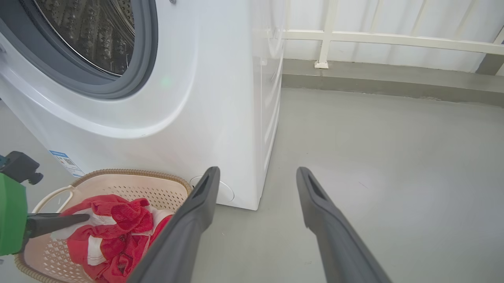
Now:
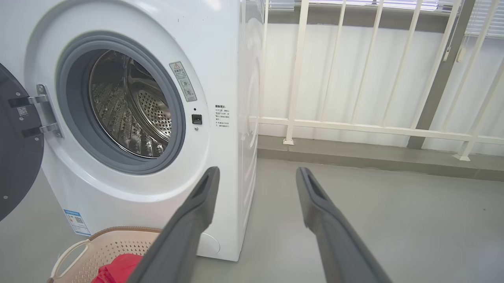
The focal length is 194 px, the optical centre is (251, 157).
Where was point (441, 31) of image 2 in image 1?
out of view
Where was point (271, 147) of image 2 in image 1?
[300, 72]
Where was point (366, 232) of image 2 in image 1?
[422, 178]
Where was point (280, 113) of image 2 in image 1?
[314, 22]
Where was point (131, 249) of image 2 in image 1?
[129, 194]
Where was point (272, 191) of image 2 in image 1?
[299, 126]
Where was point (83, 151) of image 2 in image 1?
[34, 68]
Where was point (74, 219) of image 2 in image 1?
[64, 161]
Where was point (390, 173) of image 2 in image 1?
[453, 105]
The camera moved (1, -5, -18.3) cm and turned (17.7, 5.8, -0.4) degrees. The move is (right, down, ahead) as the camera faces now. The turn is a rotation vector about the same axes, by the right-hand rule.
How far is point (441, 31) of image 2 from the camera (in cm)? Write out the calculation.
Same point in image 1: out of view, so can't triangulate
Depth by eye ≈ 108.5 cm
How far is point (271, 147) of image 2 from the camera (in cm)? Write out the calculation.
Same point in image 1: (300, 72)
Lens distortion: small
With the camera's turn undone = (300, 72) rotated by (-17.7, -5.8, 0.4) degrees = (277, 138)
Parallax in y = 138 - 147 = -9 px, too small to triangulate
Depth by eye ≈ 136.2 cm
